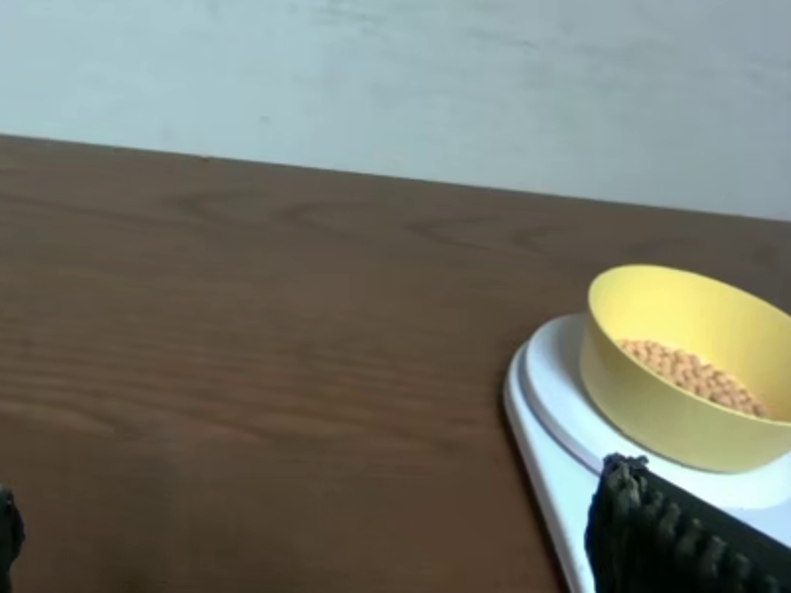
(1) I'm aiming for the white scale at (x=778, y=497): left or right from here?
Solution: right
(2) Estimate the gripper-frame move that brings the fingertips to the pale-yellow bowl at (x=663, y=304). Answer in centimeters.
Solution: 19.8 right, 9.4 down, 24.3 forward
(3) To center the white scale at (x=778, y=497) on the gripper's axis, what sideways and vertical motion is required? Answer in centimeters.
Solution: 22.0 right, 14.8 down
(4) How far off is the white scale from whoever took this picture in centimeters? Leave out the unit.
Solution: 29.6
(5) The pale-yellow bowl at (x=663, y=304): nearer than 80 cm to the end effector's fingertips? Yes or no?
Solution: yes
